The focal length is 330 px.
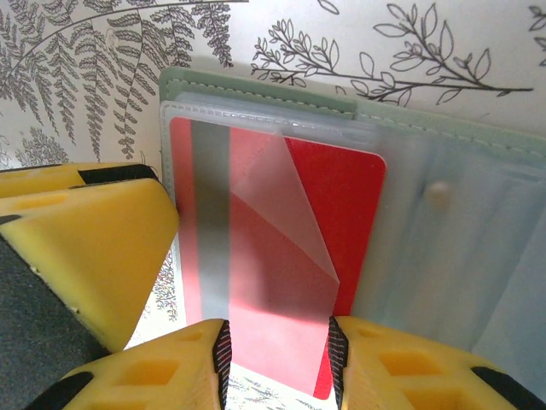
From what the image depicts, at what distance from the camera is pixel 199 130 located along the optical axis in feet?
0.28

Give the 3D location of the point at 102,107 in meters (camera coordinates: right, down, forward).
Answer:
(-0.067, -0.038, 0.128)

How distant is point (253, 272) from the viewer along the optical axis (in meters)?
0.10

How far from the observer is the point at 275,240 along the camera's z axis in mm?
87

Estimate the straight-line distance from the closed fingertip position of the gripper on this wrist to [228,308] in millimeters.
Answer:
23

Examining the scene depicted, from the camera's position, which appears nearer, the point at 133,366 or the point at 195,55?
the point at 133,366

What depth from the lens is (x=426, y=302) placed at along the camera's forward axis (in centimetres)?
8.5

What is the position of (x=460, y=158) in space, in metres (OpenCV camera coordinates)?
(0.038, -0.010, 0.068)

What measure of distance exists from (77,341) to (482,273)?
0.09 metres

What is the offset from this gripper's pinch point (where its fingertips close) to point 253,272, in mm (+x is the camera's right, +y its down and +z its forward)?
(-7, -16, 3)

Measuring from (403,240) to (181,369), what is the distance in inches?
2.27

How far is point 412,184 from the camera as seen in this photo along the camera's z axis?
7.5cm

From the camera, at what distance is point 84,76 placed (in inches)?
4.97

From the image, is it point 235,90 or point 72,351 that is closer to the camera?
point 72,351

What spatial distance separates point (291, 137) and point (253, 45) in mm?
28

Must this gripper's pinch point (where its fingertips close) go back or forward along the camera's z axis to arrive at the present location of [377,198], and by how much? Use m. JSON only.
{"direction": "back", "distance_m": 0.017}

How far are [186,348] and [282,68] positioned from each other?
0.226ft

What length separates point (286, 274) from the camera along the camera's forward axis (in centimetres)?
9.1

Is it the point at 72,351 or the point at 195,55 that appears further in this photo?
the point at 195,55

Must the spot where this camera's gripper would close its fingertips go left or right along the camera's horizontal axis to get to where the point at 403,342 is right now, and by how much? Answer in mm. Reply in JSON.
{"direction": "right", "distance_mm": 27}

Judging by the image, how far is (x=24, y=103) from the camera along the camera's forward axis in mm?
160

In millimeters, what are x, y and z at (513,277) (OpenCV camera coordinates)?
(52, 16, 72)

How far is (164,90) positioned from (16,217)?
6.1cm

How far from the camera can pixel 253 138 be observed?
0.257ft
